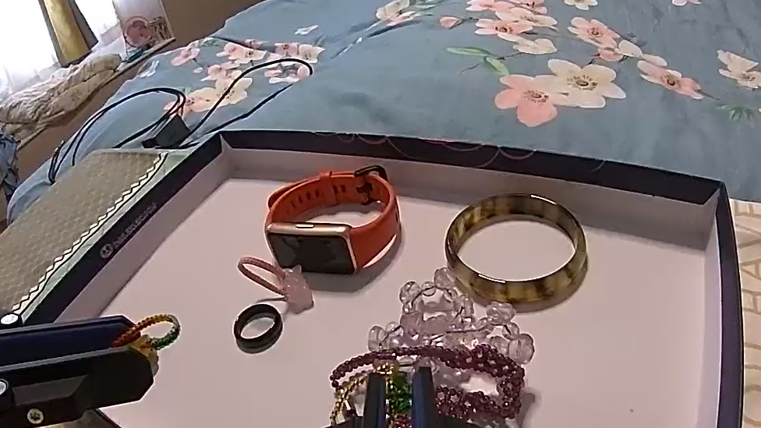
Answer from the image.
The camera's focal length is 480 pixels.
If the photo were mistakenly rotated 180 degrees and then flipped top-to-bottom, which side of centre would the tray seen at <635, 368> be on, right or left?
left
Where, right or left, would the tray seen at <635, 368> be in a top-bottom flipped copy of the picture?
right
